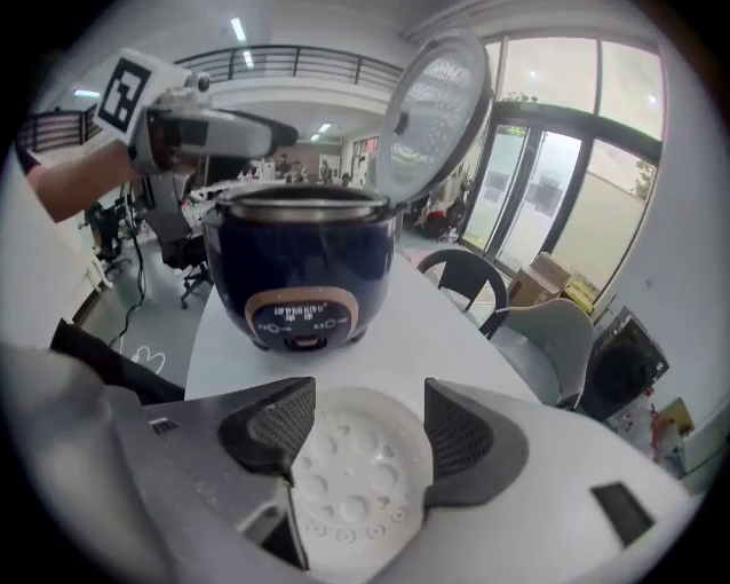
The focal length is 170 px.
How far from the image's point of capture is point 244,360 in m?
0.273

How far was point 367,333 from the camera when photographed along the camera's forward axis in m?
0.369

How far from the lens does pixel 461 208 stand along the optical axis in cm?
289.7

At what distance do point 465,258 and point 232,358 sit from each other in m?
1.219

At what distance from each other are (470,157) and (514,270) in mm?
2431

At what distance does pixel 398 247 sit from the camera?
118.74 inches

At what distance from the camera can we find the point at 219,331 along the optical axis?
30.7cm

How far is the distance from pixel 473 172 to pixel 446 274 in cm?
325.9

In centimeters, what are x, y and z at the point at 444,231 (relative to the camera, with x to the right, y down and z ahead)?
(163.6, -124.9, 331.2)

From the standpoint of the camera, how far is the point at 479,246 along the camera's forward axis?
311.4cm

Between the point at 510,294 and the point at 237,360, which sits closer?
the point at 237,360

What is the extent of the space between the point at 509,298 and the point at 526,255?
45.48 inches

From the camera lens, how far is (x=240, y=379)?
0.244 m

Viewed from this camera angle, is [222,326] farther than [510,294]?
No

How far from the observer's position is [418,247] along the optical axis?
3125 millimetres

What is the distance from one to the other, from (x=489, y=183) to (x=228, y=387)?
4.168m

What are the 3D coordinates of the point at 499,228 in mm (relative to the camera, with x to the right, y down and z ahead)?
(2470, -1190, 2638)

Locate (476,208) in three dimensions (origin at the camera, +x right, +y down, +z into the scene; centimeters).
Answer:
(226.1, -170.6, 300.1)

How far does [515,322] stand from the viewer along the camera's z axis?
738 mm

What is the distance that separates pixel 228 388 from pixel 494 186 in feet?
13.416
